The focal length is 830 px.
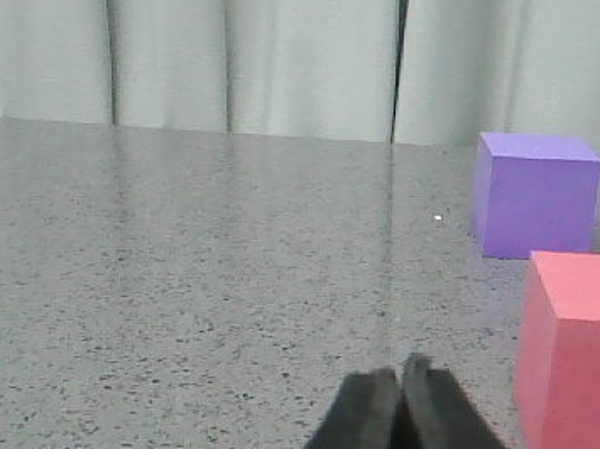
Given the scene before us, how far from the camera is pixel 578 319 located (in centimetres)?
24.6

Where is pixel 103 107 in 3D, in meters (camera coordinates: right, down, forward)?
(-0.165, -0.100, 0.735)

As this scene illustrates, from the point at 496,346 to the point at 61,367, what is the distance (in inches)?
7.06

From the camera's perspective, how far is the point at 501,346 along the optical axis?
1.172 ft

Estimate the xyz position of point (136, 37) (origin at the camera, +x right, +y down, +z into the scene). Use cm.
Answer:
(-13.5, -15.6, 71.8)

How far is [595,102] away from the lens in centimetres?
68.7

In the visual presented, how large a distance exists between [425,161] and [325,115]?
10.6 cm

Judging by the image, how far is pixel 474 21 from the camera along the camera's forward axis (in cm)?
68.5

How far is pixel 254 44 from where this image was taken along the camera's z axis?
71.1cm

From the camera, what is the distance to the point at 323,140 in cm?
71.8

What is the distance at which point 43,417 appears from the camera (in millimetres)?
304

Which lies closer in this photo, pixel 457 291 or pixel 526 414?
pixel 526 414

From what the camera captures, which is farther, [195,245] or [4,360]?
[195,245]

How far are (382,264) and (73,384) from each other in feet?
0.596

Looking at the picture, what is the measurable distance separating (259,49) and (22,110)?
0.690 ft

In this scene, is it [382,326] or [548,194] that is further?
[548,194]

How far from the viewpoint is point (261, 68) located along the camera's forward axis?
716 millimetres
